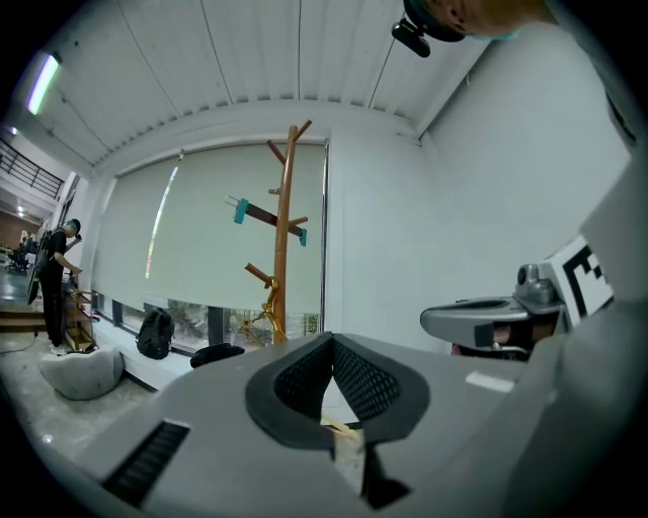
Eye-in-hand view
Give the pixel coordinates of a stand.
(284, 234)
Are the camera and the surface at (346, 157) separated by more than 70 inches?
no
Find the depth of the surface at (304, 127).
I'd say 16.8 inches.
